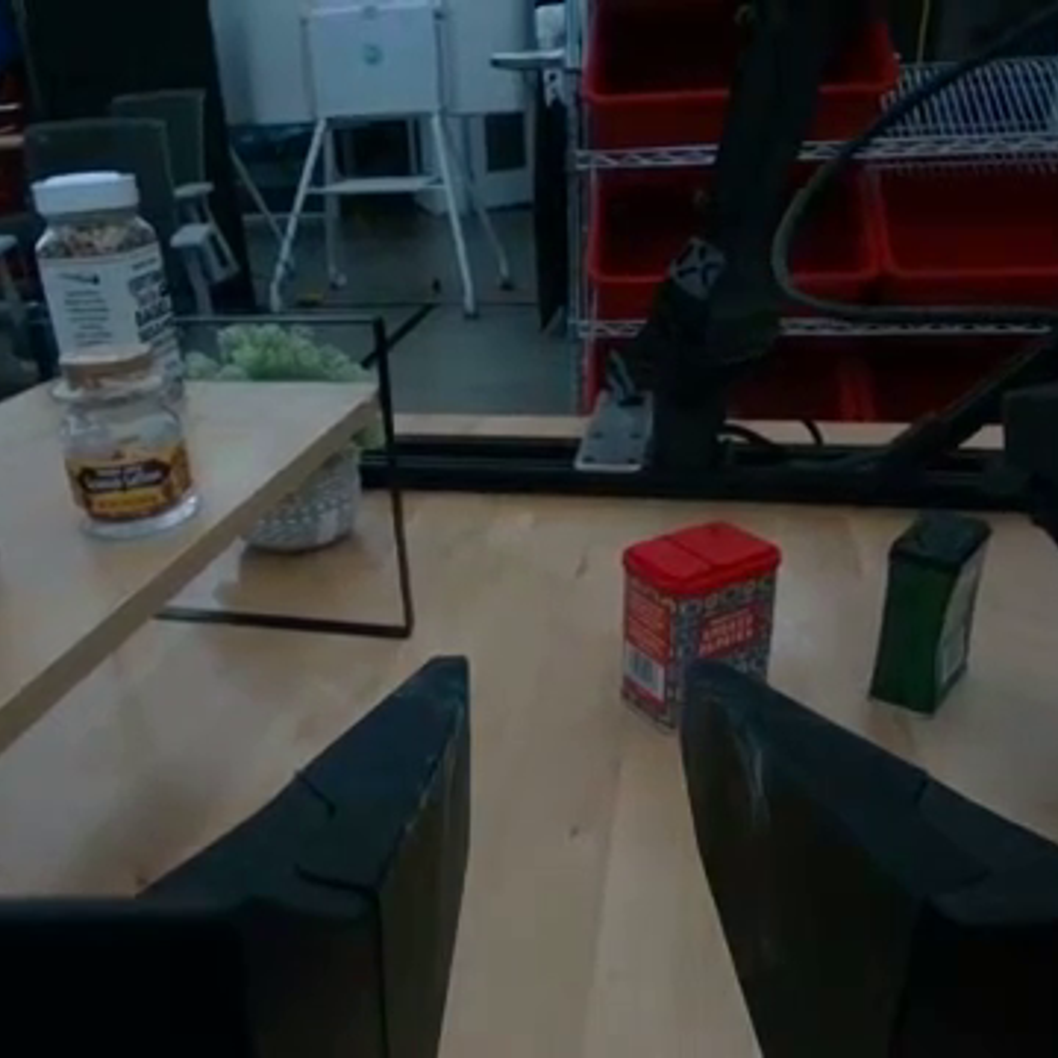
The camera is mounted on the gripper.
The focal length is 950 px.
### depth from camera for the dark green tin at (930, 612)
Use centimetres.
42.8cm

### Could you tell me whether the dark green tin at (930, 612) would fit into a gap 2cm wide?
no

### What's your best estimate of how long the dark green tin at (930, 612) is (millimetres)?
95mm

